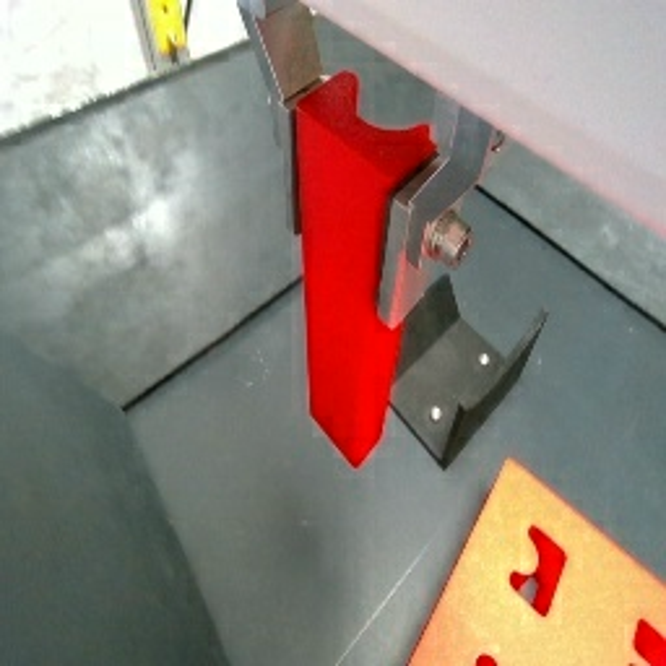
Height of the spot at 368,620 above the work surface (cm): 0
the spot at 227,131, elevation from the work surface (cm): 11
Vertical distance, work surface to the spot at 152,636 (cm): 4
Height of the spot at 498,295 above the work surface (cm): 0
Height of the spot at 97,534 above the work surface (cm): 6
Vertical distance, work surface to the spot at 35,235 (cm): 11
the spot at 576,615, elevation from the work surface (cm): 5
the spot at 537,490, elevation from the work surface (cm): 5
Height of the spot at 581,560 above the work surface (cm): 5
